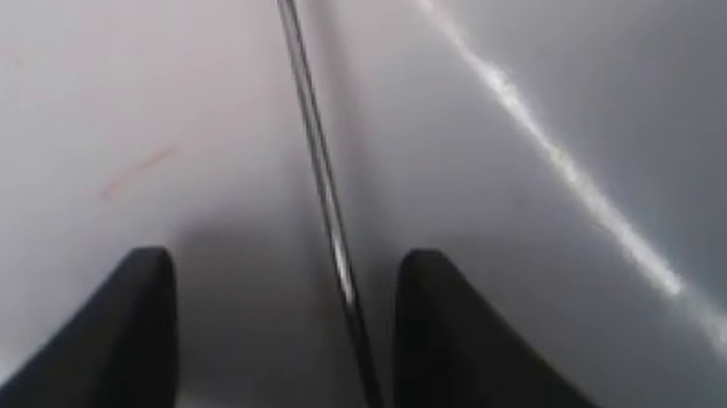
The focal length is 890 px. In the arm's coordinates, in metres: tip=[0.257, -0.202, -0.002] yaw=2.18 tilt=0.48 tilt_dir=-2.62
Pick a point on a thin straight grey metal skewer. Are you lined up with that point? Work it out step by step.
Thin straight grey metal skewer: at (314, 126)
Spot straight below the gripper: (287, 305)
Offset right in the image ≈ 0.003 m
Offset up in the image ≈ 0.026 m
Image right, in the arm's axes = (cos(yaw), sin(yaw)) = (cos(2.18), sin(2.18)) = (-0.572, 0.820)
Image up, in the arm's axes = (-sin(yaw), cos(yaw)) = (-0.820, -0.572)
Move = offset right × image right + offset up × image up = 0.003 × (-0.572, 0.820) + 0.026 × (-0.820, -0.572) = (-0.023, -0.012) m
Goal = tip + move = (0.257, -0.202) + (-0.023, -0.012) = (0.234, -0.214) m
Length of the move = √((-0.023)² + (-0.012)²) = 0.026 m
Lined up (within 0.02 m)? 0.026 ≥ 0.02, so no
